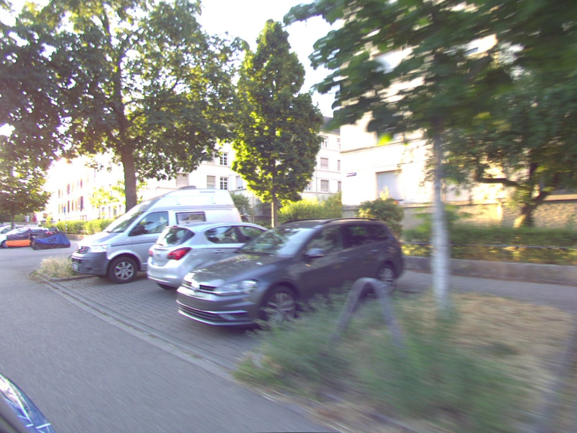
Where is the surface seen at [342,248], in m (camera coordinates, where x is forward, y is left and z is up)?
(5.79, -0.88, -0.51)

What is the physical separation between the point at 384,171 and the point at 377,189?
0.93m

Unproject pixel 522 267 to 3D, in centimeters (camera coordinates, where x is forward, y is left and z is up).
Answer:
(764, -506, -107)

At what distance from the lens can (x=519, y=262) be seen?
25.2 feet

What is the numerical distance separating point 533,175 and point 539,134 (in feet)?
5.08

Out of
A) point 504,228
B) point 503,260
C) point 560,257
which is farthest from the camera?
point 504,228

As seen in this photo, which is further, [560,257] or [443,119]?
[560,257]

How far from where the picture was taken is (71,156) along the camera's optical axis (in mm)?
12185

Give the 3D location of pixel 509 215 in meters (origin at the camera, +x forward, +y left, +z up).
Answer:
(13.31, -8.36, 0.04)

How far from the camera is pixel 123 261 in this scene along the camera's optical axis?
9254mm

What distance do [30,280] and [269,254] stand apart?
927 cm

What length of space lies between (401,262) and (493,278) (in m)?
2.56

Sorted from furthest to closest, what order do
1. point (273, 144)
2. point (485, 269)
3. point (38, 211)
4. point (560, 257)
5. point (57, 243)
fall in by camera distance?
point (38, 211) > point (57, 243) > point (273, 144) > point (485, 269) > point (560, 257)

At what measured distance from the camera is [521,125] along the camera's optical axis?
8.05m

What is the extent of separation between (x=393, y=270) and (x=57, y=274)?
9.65 metres

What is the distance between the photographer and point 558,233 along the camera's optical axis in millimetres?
7296

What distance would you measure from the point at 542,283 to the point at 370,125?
5.66 m

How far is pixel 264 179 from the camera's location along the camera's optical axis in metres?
17.4

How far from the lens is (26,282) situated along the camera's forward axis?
34.9 ft

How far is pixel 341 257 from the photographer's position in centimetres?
557

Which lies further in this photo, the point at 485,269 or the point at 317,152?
the point at 317,152

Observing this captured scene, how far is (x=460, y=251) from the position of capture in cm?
882

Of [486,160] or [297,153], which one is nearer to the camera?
[486,160]
